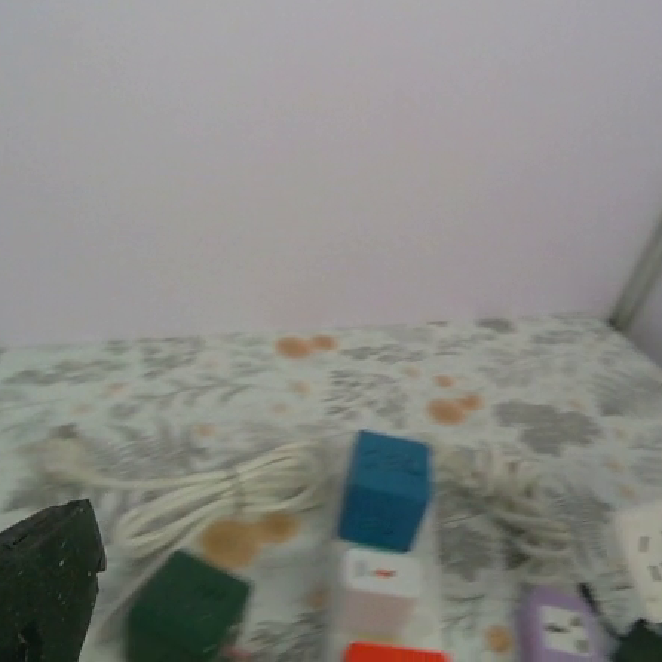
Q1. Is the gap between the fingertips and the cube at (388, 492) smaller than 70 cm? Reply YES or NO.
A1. YES

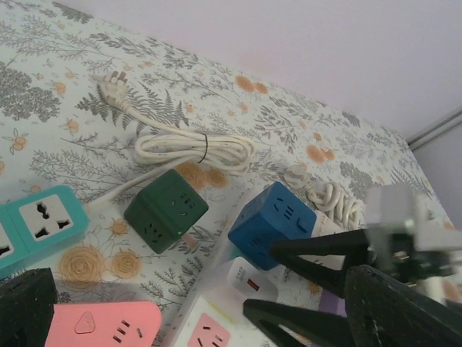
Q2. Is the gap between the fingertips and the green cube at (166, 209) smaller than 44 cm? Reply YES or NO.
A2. YES

